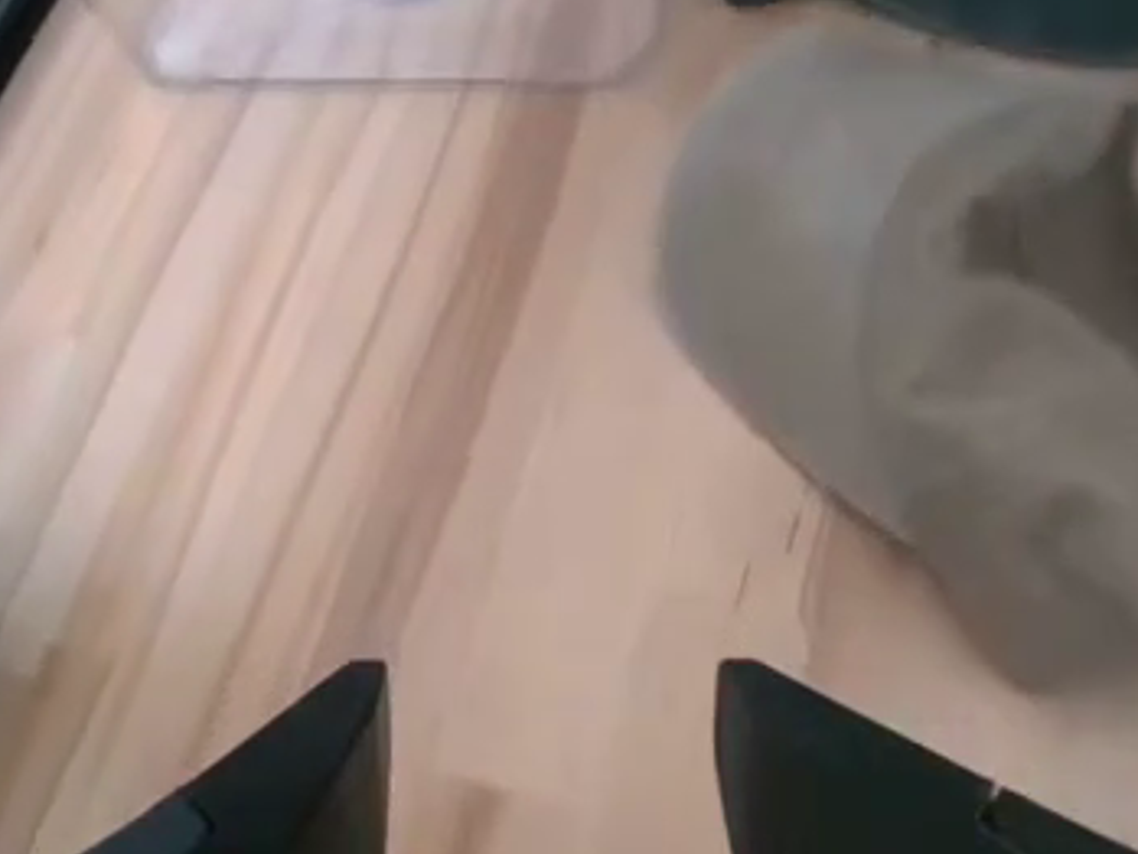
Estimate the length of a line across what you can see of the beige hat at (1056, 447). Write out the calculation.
True span ≈ 14.8 cm
Edges: (1020, 680), (1112, 91)
Span in the image = √((1112 - 1020)² + (680 - 91)²) = 596 px
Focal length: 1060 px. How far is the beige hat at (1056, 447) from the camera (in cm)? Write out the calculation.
Distance = focal length · true span / span in the image = 1060 · 14.8 / 596 = 26.3 cm
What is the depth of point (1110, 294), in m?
0.270
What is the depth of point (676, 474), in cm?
31.9
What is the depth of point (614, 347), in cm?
34.3
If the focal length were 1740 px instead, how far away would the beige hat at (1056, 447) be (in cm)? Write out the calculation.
Distance = focal length · true span / span in the image = 1740 · 14.8 / 596 = 43.2 cm
